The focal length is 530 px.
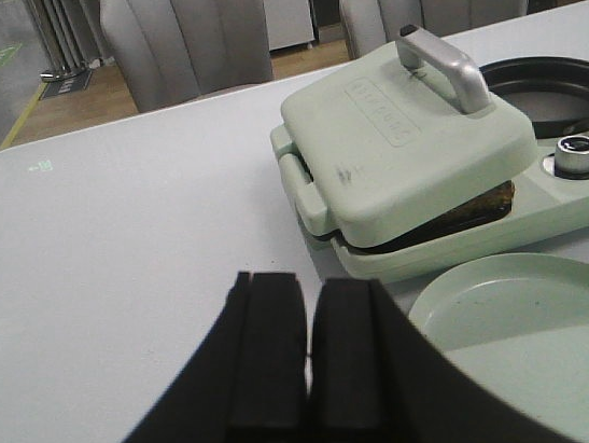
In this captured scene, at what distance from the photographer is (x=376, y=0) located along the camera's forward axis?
1312 mm

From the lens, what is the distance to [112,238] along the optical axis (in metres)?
0.60

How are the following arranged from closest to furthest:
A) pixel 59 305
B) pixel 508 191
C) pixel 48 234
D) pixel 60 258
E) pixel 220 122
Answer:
pixel 508 191 → pixel 59 305 → pixel 60 258 → pixel 48 234 → pixel 220 122

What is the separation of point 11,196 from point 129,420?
0.46 meters

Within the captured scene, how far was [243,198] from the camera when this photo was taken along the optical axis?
0.62 m

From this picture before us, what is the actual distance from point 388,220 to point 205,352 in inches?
12.29

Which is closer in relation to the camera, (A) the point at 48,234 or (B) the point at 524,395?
(B) the point at 524,395

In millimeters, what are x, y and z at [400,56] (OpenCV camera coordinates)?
(104, -162, 509)

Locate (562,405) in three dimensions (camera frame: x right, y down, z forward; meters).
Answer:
(0.169, 0.116, 0.338)

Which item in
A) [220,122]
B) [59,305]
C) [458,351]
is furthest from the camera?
[220,122]

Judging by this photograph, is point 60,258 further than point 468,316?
Yes

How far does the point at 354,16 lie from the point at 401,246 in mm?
995

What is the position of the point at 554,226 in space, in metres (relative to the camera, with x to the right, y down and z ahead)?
(0.211, 0.004, 0.425)

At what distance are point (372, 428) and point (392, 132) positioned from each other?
382 mm

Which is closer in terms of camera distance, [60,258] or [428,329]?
[428,329]

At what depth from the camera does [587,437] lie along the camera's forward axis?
32.0 cm

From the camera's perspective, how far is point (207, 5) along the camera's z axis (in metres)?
1.63

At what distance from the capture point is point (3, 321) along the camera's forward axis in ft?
1.70

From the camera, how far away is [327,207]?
41.7 centimetres

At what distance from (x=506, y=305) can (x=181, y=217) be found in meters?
0.36

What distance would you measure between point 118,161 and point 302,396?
732 millimetres

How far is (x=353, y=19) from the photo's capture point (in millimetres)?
1253

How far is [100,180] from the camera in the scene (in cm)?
72.0
